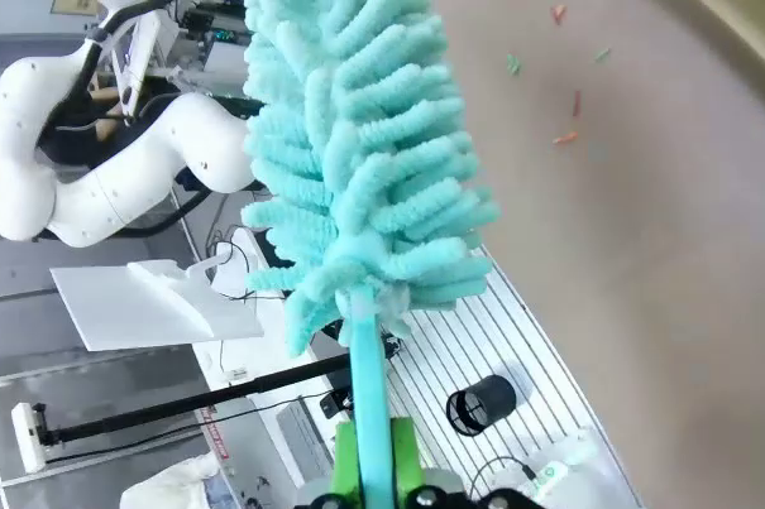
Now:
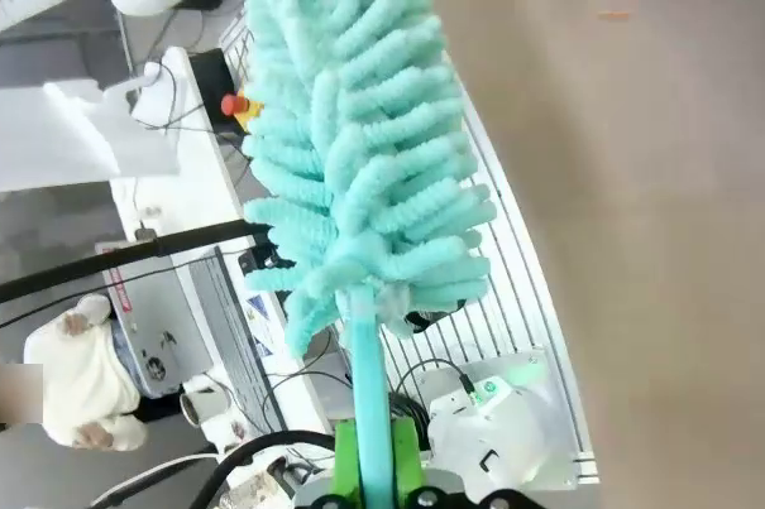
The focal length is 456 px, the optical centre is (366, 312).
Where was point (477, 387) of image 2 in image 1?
[538, 474]
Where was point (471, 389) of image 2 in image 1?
[533, 477]
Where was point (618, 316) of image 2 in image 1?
[626, 372]
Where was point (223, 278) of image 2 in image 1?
[308, 423]
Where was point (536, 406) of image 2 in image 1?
[592, 478]
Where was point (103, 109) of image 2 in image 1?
[187, 283]
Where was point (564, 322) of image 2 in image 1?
[586, 391]
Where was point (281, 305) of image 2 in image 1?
hidden
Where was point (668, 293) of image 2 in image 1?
[658, 341]
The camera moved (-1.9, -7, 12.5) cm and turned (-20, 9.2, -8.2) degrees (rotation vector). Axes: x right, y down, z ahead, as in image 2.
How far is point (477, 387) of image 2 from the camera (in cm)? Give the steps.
Same point in image 1: (538, 474)
Lens distortion: too large to triangulate
Depth by eye ≈ 67.3 cm
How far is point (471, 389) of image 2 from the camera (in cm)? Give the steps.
Same point in image 1: (533, 477)
Lens distortion: too large to triangulate
Depth by eye ≈ 64.4 cm
